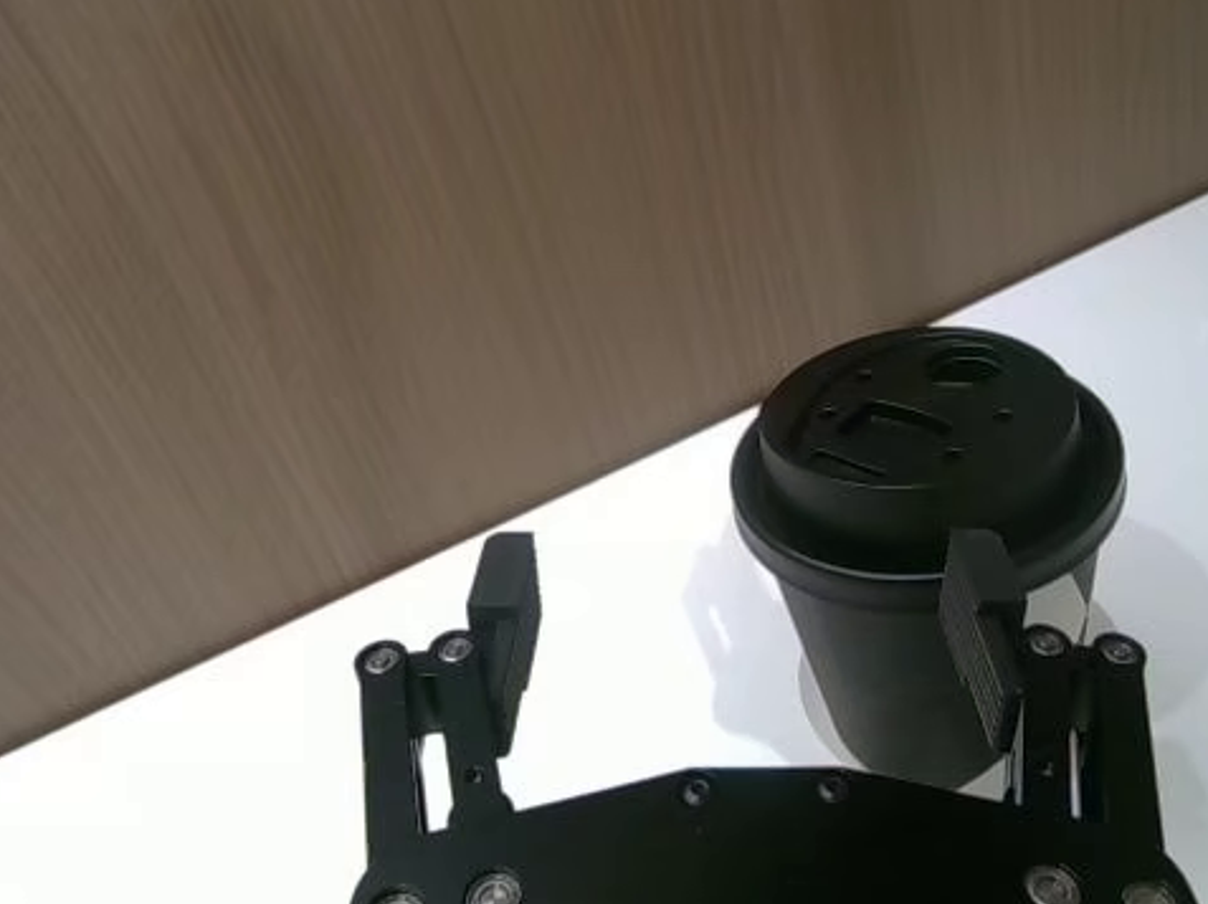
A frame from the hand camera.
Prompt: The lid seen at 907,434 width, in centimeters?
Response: Just about 8.7 cm.

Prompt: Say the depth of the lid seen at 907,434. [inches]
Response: It's 8.9 in away.

